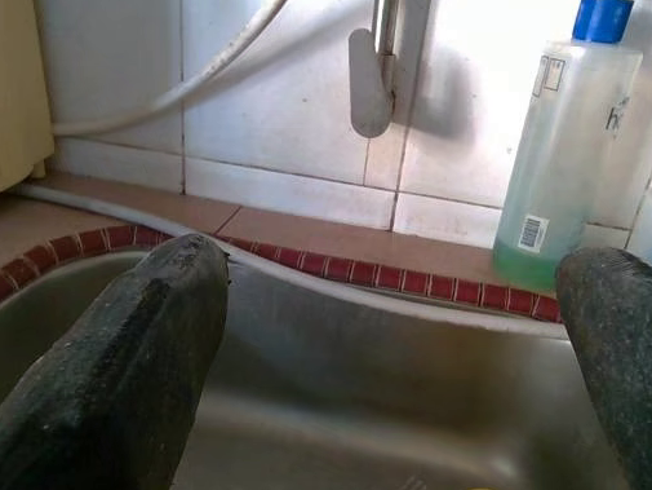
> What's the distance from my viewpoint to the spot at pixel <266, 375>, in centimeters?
42.4cm
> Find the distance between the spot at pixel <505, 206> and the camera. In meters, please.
0.389m
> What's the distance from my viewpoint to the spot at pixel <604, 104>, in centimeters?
32.3cm
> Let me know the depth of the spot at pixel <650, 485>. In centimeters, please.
7.1cm
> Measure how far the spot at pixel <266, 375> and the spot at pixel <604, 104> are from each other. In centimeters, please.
32.0cm
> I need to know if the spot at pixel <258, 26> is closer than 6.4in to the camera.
No
